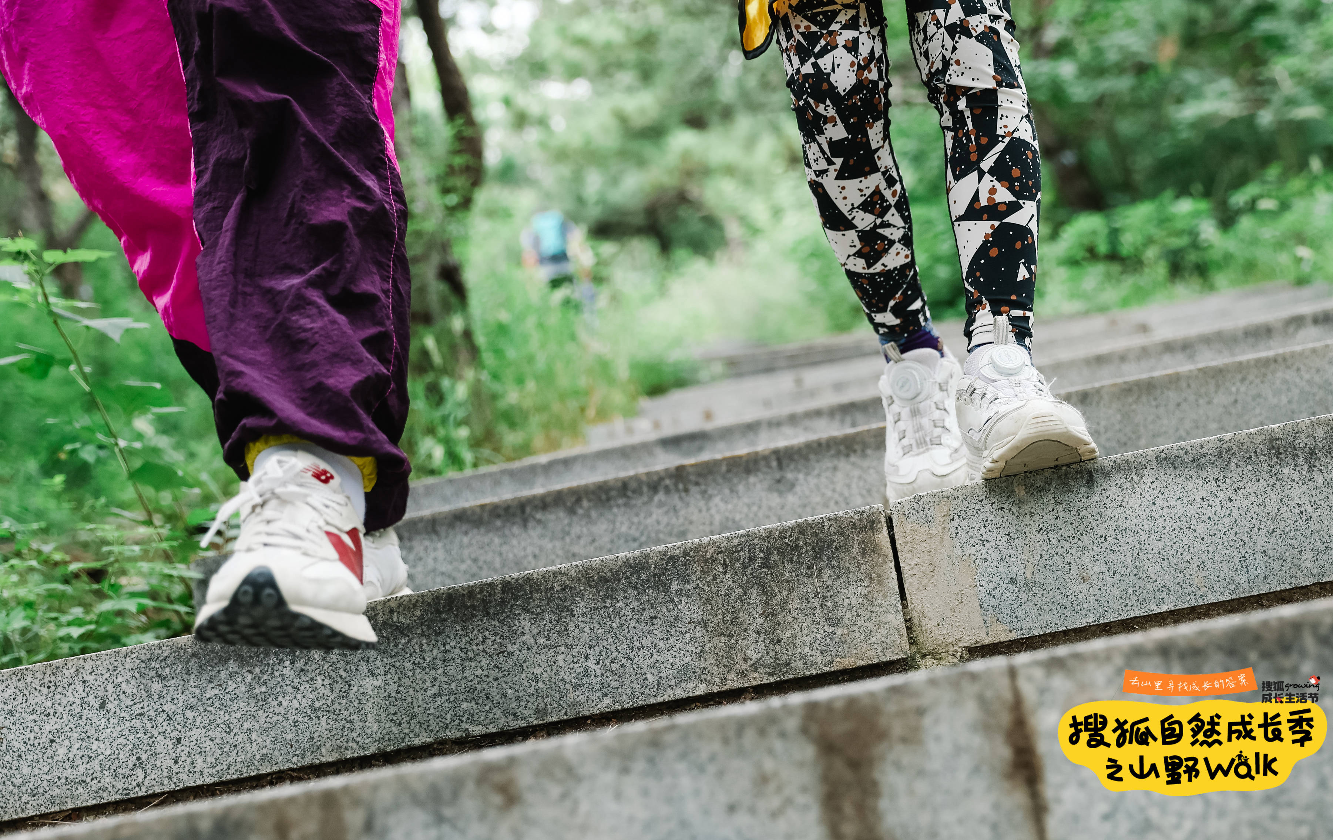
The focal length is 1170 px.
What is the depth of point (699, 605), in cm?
93.3
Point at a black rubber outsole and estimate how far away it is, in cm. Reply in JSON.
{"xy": [271, 621], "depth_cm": 76.2}
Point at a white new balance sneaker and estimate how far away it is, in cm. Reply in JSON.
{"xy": [299, 564], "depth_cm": 78.0}
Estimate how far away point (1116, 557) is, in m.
0.909
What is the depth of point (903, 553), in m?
0.927
